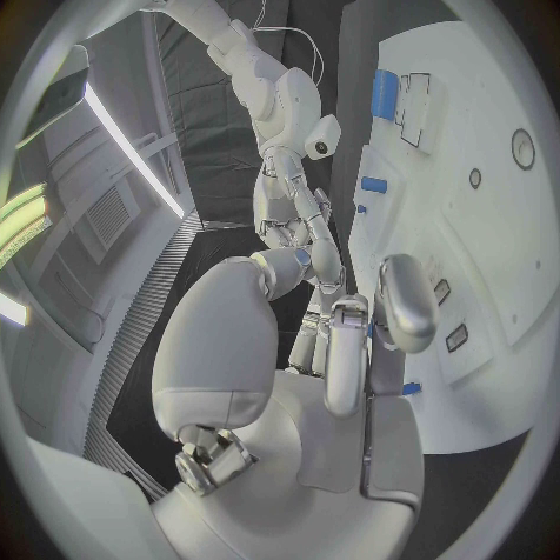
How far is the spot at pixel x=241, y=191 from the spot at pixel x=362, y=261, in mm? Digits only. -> 1070
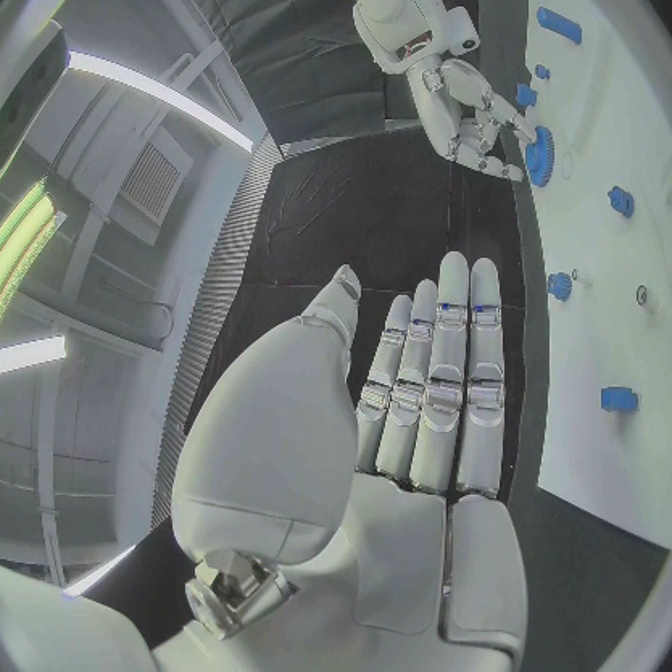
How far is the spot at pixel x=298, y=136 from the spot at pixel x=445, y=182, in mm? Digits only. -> 934
